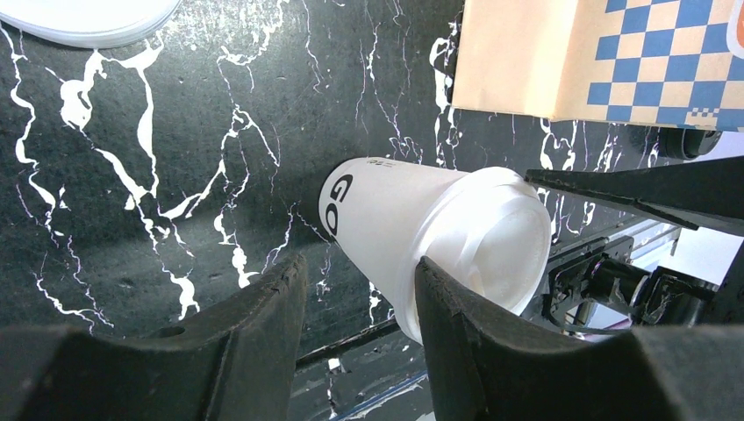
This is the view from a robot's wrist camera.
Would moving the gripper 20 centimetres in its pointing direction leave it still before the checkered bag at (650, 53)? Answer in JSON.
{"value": false}
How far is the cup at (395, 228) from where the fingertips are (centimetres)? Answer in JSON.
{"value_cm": 2.4}
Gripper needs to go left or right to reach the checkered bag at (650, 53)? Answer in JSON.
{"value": "right"}
